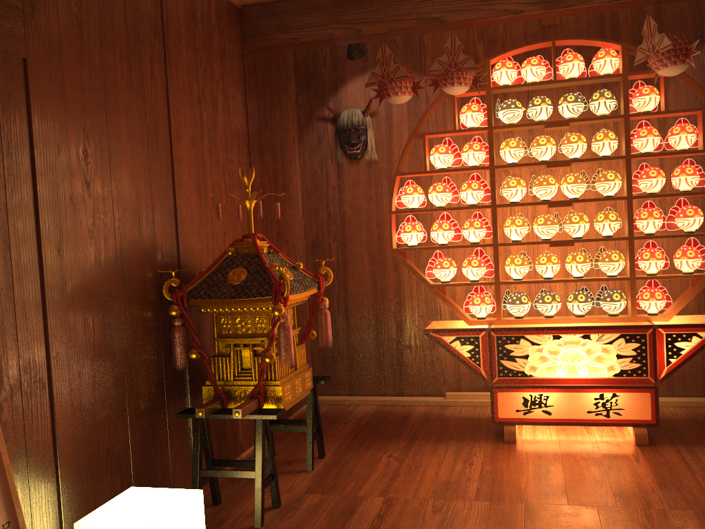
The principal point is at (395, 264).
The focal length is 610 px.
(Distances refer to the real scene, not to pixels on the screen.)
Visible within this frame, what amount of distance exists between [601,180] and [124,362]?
2532 mm

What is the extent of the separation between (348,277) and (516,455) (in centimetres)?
177

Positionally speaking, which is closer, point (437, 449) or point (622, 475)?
point (622, 475)

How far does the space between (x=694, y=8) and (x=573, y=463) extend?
9.31ft

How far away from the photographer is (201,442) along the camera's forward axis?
2.59m

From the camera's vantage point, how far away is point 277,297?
255 cm

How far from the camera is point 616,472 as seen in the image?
2.84 meters

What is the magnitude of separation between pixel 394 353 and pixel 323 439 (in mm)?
1160

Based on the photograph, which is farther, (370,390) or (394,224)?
(370,390)

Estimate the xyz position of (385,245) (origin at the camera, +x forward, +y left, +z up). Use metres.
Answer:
(4.25, 0.06, 0.13)

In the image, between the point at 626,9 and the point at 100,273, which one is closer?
the point at 100,273

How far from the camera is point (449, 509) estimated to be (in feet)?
8.37

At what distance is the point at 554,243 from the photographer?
3401mm

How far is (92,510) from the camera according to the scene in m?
2.20

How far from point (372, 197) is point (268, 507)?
2.25 metres

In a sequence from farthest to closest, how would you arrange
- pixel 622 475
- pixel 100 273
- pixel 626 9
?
pixel 626 9
pixel 622 475
pixel 100 273

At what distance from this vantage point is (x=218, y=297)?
2630mm

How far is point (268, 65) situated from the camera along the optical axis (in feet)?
12.7

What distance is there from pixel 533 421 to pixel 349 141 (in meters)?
2.19

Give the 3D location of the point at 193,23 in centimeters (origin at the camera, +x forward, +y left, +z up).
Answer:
(301, 100, 119)

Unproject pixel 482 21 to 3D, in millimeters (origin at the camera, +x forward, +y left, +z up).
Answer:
(3263, -467, 1305)

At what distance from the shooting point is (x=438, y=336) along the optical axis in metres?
3.44

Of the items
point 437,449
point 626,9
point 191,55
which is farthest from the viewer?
point 626,9
